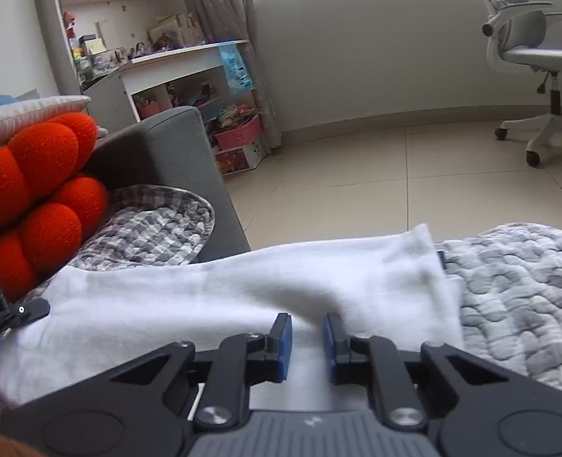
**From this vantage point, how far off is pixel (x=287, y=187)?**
149.4 centimetres

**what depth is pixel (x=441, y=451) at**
4.1 centimetres

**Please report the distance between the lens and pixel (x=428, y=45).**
146.7 centimetres

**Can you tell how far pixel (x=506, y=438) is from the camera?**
3.8 centimetres

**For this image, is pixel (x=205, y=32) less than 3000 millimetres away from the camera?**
yep

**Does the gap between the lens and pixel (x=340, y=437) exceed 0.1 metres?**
nope

